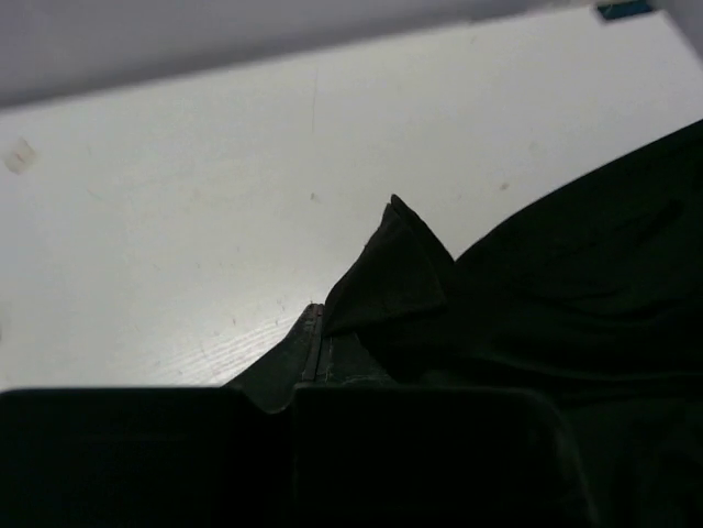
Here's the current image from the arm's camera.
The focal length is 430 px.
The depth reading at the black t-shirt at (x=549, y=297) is 34.0 centimetres.
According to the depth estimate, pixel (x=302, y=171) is 42.4 centimetres from the camera.
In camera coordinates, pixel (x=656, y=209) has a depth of 35.7 centimetres.
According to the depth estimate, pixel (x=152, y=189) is 39.0 centimetres from the camera.
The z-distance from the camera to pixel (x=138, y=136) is 40.5 centimetres.
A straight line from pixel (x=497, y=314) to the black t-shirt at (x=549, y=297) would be 4.8 centimetres long.
